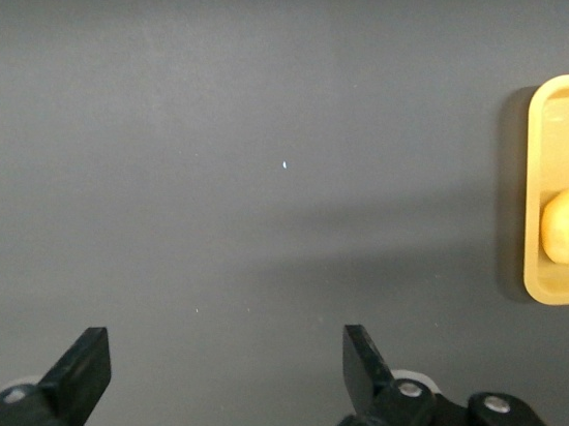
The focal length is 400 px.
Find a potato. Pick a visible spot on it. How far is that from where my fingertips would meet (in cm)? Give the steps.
Where the fingertips would meet: pixel (227, 352), depth ≈ 16.4 cm
Potato: pixel (561, 219), depth ≈ 43.6 cm
Forward = object depth − fingertip depth = 43.6 − 16.4 = 27.2 cm
Right of the fingertips ≈ 34.9 cm
Down from the fingertips ≈ -4.2 cm
Distance = √(forward² + right² + down²) = √(27.2² + 34.9² + (-4.2)²) = 44.4 cm
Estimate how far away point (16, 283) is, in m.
0.52
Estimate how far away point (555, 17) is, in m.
0.44
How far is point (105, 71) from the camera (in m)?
0.47
